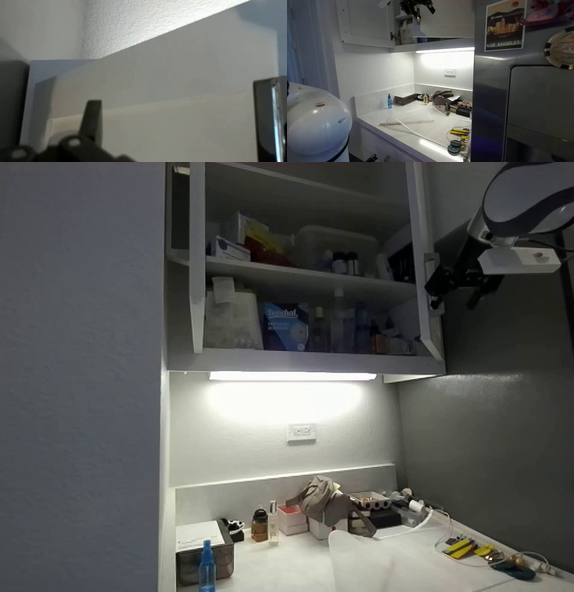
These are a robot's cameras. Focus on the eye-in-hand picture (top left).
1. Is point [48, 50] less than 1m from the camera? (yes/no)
yes
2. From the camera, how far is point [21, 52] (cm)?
47.1cm
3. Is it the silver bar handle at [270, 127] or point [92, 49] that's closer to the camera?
the silver bar handle at [270, 127]
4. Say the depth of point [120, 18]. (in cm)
80.2cm
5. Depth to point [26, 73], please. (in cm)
48.6cm
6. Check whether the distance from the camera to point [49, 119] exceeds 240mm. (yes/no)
yes
